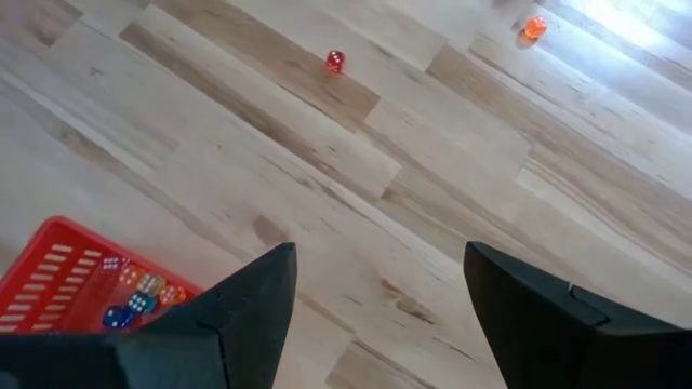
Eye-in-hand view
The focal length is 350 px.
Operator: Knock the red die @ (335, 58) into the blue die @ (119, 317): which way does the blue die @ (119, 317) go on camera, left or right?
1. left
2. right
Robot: 1
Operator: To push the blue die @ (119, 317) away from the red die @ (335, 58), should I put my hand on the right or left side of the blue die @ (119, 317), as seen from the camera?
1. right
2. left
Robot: 1
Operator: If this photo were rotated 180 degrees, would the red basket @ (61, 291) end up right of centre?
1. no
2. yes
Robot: 2
